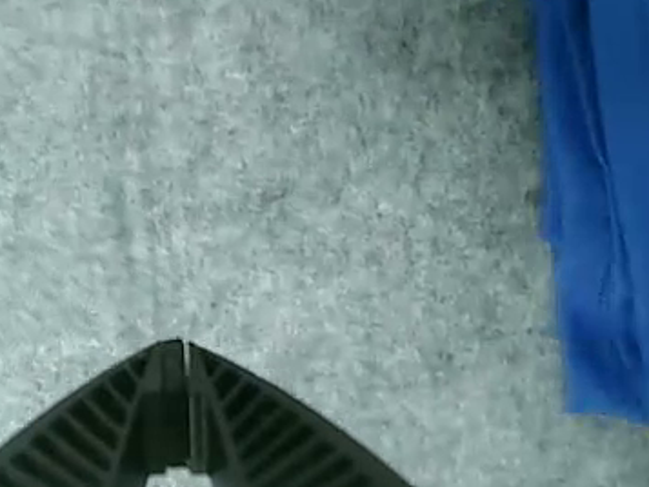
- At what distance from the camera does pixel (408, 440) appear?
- 23.6 centimeters.
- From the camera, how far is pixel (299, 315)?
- 22.9 centimeters.
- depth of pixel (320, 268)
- 22.7 centimeters.
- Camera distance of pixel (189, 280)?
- 22.7 centimeters.
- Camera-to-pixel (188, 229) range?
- 22.5 centimeters.
